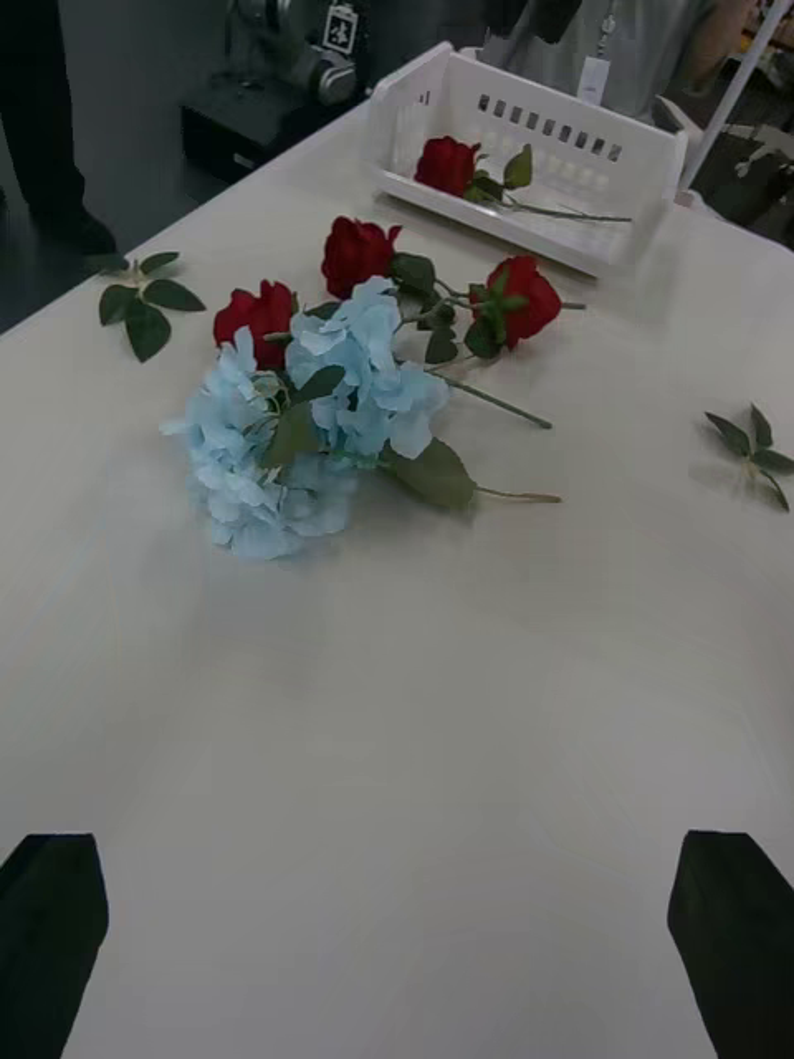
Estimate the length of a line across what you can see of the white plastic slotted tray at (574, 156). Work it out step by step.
Actual span ≈ 36.6 cm
Opposite edges: (370, 101), (662, 214)
Span in pixels = √((662 − 370)² + (214 − 101)²) = 313 px
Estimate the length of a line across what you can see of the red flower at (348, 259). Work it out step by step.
Actual span ≈ 6.4 cm
Opposite edges: (325, 255), (388, 266)
Span in pixels = √((388 − 325)² + (266 − 255)²) = 64 px
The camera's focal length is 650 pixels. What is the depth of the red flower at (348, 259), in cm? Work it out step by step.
Depth = focal length × actual span / span in pixels = 650 × 6.4 / 64 = 65.0 cm
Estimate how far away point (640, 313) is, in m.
0.781
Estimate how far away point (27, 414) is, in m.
0.499
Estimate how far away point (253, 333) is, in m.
0.521
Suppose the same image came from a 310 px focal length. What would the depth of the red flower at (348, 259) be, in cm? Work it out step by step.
Depth = focal length × actual span / span in pixels = 310 × 6.4 / 64 = 31.0 cm
